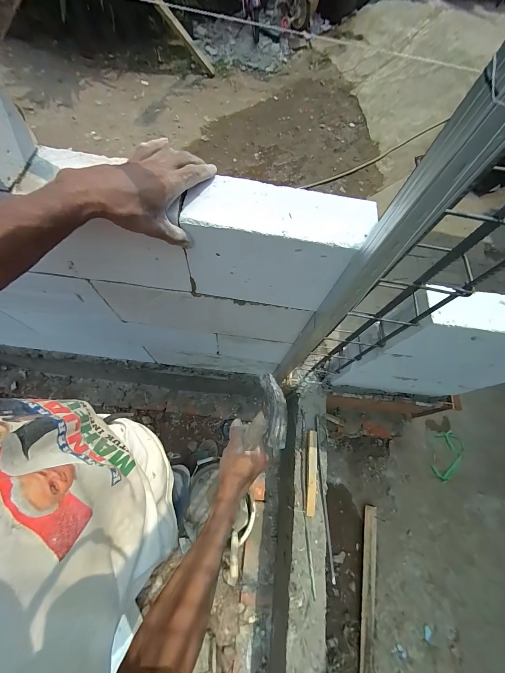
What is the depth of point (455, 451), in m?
1.476
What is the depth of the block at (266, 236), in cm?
47.2
